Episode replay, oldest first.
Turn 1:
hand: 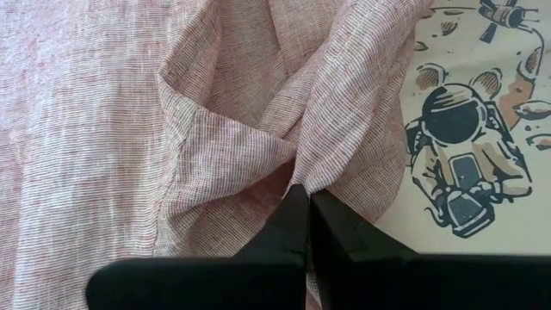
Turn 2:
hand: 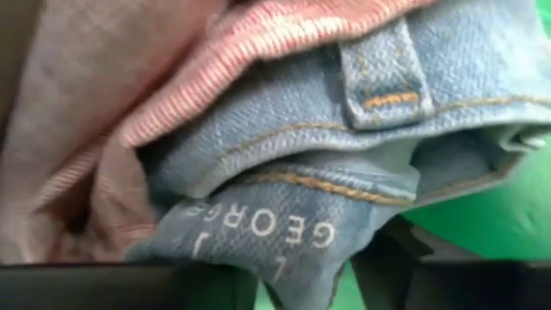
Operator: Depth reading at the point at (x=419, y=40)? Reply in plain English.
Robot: I'd estimate 6.3 cm.
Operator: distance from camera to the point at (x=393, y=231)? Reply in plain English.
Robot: Roughly 6.9 cm.
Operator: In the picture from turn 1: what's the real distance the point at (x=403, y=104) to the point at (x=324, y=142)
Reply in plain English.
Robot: ~10.2 cm
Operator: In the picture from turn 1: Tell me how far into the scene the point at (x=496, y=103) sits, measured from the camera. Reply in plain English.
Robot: 17.4 cm.
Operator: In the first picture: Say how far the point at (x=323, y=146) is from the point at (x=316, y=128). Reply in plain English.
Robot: Close to 0.7 cm.
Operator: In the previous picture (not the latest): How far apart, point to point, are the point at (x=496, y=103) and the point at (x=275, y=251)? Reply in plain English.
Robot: About 18.6 cm, straight-line.
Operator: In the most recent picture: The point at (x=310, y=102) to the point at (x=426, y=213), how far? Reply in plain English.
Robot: Somewhere around 9.1 cm.
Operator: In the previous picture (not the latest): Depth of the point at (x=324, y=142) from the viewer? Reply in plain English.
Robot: 10.8 cm from the camera.
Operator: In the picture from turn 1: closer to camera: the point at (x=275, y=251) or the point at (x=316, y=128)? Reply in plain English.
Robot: Going with the point at (x=275, y=251).
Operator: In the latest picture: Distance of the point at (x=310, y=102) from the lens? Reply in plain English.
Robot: 6.6 cm.
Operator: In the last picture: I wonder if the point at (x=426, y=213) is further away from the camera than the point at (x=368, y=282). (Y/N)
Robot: Y
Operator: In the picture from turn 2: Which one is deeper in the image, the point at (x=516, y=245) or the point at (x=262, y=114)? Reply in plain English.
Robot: The more distant is the point at (x=516, y=245).
